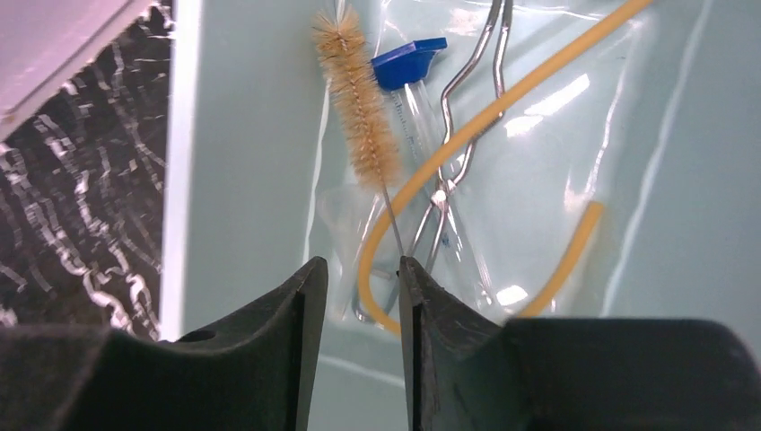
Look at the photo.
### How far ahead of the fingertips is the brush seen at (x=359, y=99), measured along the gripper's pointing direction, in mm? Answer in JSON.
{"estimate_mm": 91}

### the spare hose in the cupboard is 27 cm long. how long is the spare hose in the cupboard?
the spare hose is 27 cm long.

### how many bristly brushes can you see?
there's one bristly brush.

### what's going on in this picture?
a gripper with two black fingers is over a pale container holding a bristly brush, metal tongs, a tan rubber tube and some clear items.

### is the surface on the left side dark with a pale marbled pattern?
yes, it's dark with pale marbled streaks.

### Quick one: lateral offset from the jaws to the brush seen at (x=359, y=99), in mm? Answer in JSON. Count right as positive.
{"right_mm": -2}

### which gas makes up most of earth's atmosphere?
nitrogen

